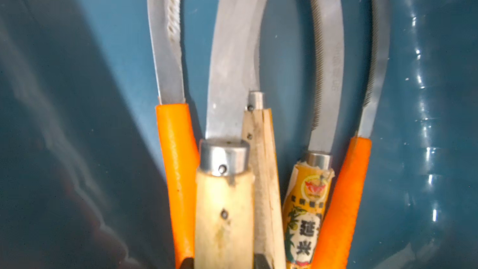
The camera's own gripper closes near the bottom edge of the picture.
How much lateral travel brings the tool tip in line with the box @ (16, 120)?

8 cm to the left

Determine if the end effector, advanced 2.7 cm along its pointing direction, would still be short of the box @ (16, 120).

no

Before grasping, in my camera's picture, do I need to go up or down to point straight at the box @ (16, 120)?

up

